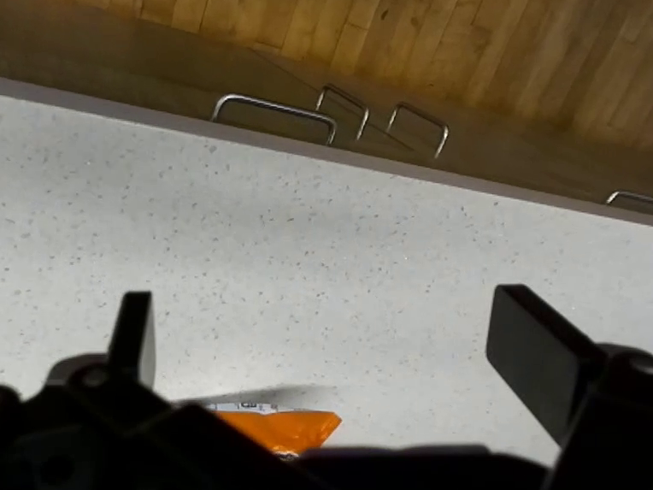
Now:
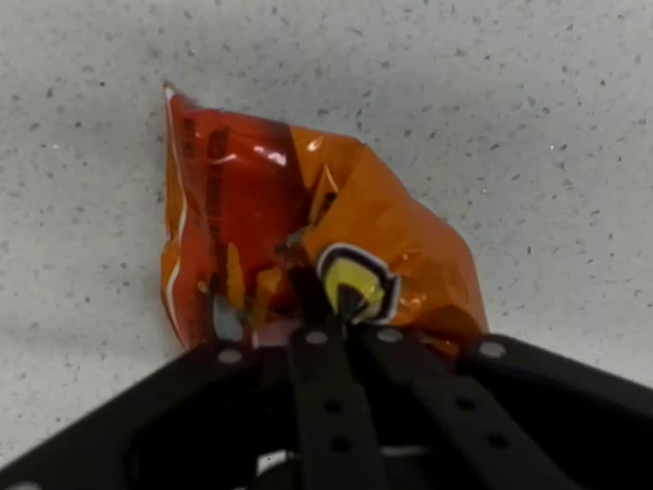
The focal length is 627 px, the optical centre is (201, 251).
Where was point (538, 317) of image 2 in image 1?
hidden
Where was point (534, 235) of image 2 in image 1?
hidden
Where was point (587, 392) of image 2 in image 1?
on the gripper
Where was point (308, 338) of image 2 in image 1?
on the gripper
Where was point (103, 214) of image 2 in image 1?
hidden
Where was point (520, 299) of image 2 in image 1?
hidden
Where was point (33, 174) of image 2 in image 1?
hidden
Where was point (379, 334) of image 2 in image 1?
on the gripper
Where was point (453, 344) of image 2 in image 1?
on the gripper
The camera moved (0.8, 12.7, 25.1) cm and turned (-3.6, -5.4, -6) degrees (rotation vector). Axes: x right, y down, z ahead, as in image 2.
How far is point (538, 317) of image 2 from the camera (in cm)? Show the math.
Match in image 1: hidden, so can't triangulate
Depth ≈ 26.1 cm
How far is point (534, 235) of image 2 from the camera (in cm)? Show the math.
Match in image 1: hidden, so can't triangulate
Depth ≈ 23.7 cm
